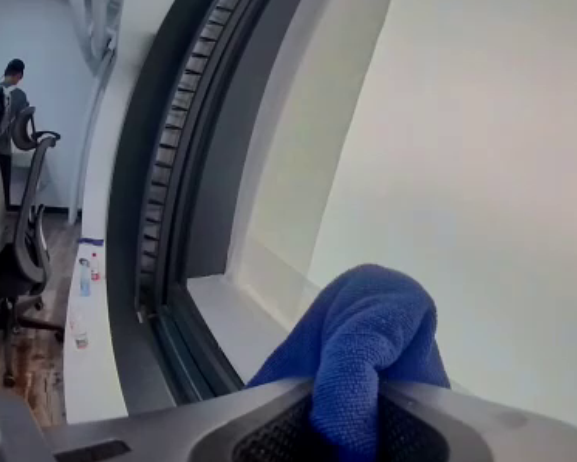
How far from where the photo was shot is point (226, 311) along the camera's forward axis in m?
0.179

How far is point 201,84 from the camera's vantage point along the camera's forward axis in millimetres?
168

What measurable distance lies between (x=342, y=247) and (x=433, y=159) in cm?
7.1

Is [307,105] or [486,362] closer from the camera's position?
[486,362]

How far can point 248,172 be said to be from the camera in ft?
0.669

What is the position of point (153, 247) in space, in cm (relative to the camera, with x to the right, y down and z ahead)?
(-11.2, 1.2, 19.0)

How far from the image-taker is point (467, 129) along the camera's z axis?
88 millimetres

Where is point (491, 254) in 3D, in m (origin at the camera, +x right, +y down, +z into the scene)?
(0.085, 0.007, 0.075)

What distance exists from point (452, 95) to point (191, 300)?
0.730ft

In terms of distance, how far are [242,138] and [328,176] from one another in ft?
0.279

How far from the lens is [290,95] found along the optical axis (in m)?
0.193

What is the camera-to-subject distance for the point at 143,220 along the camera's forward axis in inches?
7.25

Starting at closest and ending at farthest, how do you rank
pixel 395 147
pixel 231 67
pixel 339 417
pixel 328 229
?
pixel 339 417, pixel 395 147, pixel 328 229, pixel 231 67

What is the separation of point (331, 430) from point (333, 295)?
0.197 ft

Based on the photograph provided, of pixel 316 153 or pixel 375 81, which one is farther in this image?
pixel 316 153

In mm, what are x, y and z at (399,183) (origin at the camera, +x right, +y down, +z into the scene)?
(57, -27, 113)

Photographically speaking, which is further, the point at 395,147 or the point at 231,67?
the point at 231,67

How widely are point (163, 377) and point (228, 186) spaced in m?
0.153

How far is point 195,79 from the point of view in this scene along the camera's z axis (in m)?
0.166

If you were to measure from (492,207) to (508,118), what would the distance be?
0.044 m

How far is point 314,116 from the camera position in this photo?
167 millimetres

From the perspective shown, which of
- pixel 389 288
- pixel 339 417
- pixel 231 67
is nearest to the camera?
pixel 339 417

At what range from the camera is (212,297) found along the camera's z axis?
19.2 cm
